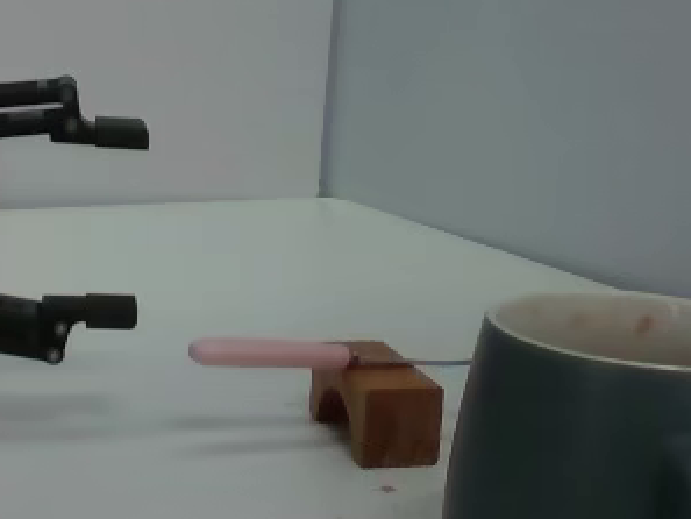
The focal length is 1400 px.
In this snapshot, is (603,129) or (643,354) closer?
(643,354)

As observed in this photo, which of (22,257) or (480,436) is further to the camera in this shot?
(22,257)

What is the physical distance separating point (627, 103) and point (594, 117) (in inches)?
1.03

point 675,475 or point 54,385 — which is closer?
point 675,475

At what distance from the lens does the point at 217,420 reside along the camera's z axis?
53.8 cm

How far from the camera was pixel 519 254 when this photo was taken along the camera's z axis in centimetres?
88.2

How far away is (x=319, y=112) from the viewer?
1.020m

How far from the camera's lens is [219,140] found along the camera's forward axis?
0.984 m

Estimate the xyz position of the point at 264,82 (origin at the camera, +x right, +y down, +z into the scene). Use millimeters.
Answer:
(-58, -125, 991)

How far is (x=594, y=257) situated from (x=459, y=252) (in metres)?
0.090

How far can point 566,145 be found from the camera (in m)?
0.838

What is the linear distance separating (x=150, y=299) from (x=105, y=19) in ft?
0.927

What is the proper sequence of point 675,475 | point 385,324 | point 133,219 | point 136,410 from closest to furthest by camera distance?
point 675,475
point 136,410
point 385,324
point 133,219

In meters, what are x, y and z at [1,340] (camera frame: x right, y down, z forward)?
(-0.120, 0.028, 0.488)

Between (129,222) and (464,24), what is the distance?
0.249 meters

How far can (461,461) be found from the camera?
0.362m

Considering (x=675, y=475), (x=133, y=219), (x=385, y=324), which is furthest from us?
(x=133, y=219)

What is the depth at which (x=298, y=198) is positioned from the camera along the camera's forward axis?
102.7 centimetres

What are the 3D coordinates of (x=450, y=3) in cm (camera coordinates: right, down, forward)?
(6.8, -16.6, 91.0)

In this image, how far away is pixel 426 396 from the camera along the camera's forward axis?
19.49 inches

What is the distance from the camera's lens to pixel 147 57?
3.091ft

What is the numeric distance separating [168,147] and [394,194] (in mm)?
159

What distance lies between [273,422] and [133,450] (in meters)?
0.064
